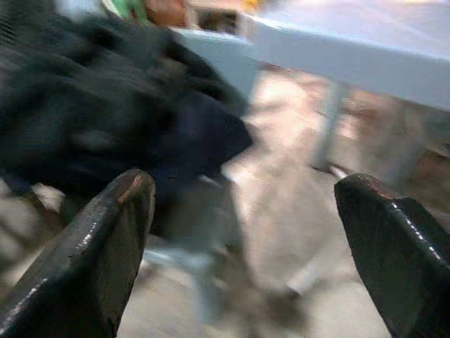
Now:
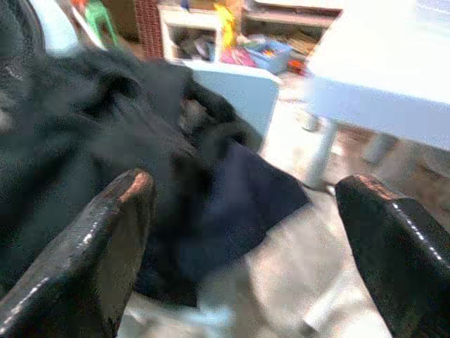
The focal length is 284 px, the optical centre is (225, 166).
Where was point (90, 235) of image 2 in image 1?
on the gripper
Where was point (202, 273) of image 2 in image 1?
hidden
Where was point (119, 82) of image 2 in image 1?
[105, 38]
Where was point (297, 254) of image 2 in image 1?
[291, 227]
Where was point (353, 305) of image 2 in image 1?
[339, 275]
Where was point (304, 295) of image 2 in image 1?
[292, 263]
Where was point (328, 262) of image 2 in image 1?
[321, 237]
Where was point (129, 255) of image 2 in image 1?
on the gripper
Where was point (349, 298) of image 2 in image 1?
[337, 271]
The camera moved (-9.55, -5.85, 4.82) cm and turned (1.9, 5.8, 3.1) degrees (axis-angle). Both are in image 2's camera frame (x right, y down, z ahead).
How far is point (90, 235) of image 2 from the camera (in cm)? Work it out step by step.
Same point in image 1: it moves with the camera, so can't triangulate
Estimated depth ≈ 6.2 cm
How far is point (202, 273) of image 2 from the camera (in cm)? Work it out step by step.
Same point in image 1: hidden, so can't triangulate
Estimated depth ≈ 27.6 cm
